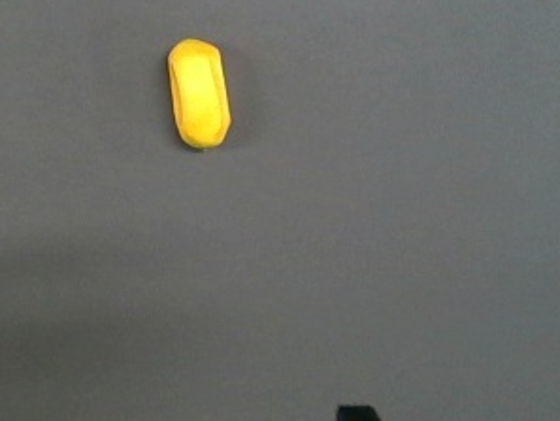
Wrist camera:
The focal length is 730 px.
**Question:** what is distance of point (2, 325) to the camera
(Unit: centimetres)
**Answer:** 58.9 centimetres

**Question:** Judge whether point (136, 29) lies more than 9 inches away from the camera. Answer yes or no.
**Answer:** yes

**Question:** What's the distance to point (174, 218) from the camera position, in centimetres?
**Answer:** 58.6 centimetres

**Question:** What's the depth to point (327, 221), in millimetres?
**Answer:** 604 millimetres

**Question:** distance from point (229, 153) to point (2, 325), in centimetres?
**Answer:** 23.9 centimetres

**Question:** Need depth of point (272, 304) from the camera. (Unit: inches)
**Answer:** 24.2 inches

